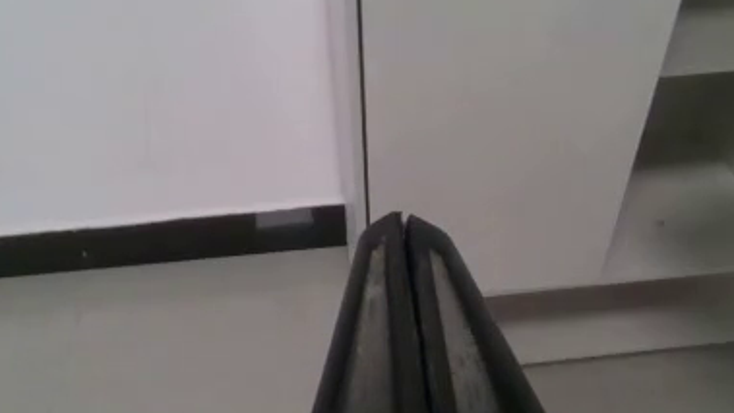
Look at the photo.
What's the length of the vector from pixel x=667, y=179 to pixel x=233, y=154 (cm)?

51.9 centimetres.

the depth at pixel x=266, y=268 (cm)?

83.0 centimetres.

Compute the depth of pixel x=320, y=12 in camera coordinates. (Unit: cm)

69.8 centimetres.

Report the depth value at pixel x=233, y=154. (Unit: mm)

779 millimetres.

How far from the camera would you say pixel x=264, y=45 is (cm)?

71.1 centimetres.

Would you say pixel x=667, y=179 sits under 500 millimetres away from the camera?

Nope.

